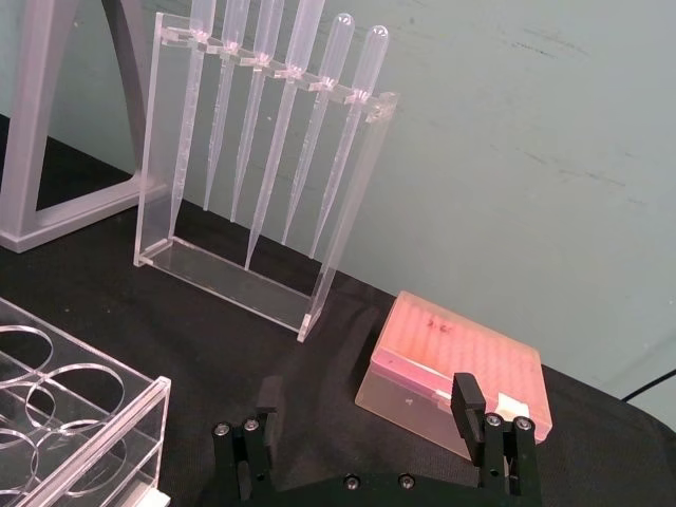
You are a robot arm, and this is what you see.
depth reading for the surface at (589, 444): 0.306 m
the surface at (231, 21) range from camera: 0.256 m
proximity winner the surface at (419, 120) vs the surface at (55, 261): the surface at (55, 261)
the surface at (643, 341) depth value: 0.642 m
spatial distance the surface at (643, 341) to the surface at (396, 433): 0.581 m
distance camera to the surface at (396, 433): 0.264 m
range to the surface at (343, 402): 0.272 m
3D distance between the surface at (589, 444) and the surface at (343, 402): 0.191 m
